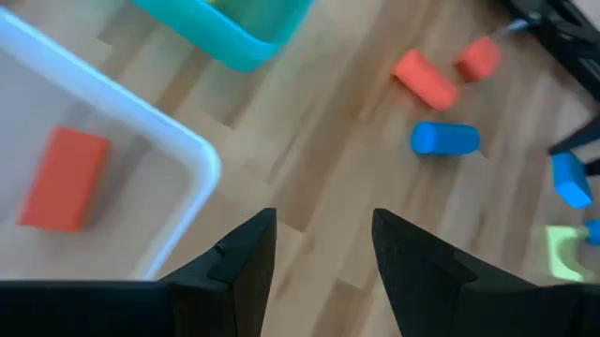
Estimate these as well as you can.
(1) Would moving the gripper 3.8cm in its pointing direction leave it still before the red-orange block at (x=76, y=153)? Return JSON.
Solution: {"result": true}
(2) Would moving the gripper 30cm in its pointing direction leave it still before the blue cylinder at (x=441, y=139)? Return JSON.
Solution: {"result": false}
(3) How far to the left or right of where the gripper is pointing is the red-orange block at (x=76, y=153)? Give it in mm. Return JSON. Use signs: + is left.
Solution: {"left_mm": 147}
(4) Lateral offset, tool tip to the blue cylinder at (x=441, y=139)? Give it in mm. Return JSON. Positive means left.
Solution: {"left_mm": -119}
